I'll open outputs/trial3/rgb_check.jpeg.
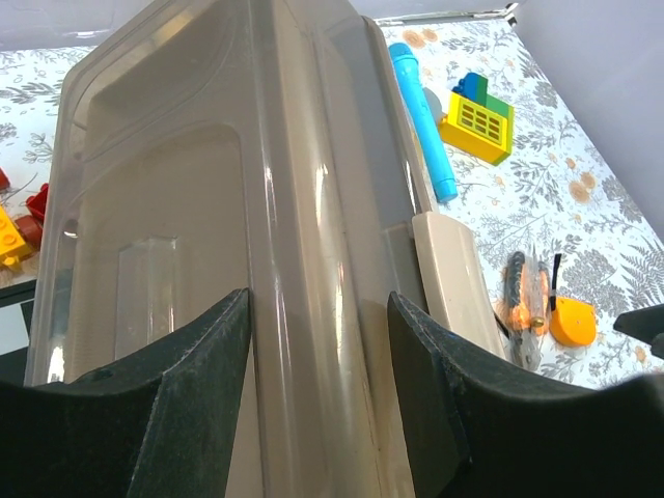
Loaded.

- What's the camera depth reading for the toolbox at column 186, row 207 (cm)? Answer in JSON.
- {"value_cm": 18.7}
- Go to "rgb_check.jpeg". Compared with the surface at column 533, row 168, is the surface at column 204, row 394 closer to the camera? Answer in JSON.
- {"value": true}
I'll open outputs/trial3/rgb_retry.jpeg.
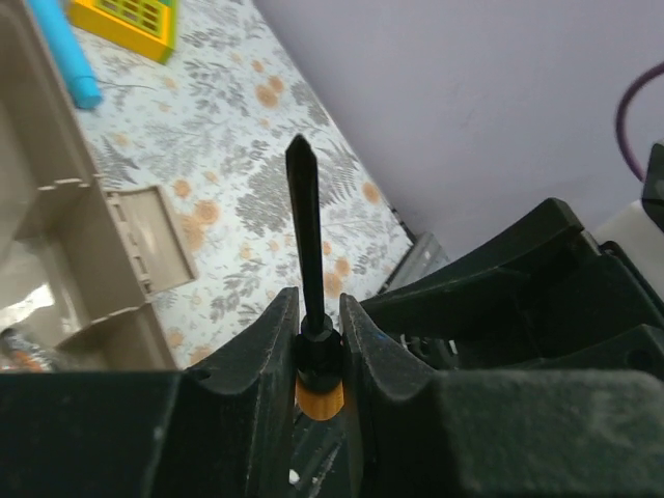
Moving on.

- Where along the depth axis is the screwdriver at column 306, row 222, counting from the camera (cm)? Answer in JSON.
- {"value_cm": 9.2}
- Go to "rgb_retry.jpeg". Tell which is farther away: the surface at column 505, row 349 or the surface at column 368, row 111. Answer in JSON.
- {"value": "surface at column 368, row 111"}
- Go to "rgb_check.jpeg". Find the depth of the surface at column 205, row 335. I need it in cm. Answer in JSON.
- {"value_cm": 9.9}
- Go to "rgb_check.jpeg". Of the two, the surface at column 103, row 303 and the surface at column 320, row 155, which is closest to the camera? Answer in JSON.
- {"value": "surface at column 320, row 155"}
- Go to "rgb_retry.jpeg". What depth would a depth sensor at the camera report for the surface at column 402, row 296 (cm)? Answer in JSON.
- {"value_cm": 20.0}
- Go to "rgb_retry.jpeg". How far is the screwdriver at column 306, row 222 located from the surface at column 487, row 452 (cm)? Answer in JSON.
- {"value_cm": 6.8}
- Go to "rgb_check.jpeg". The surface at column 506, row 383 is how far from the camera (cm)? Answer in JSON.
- {"value_cm": 6.8}
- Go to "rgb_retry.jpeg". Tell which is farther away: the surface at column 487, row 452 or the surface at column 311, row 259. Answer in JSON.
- {"value": "surface at column 311, row 259"}
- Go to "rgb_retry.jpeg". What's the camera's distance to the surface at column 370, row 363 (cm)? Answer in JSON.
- {"value_cm": 8.2}
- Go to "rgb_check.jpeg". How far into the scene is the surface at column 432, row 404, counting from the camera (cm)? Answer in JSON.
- {"value_cm": 8.9}
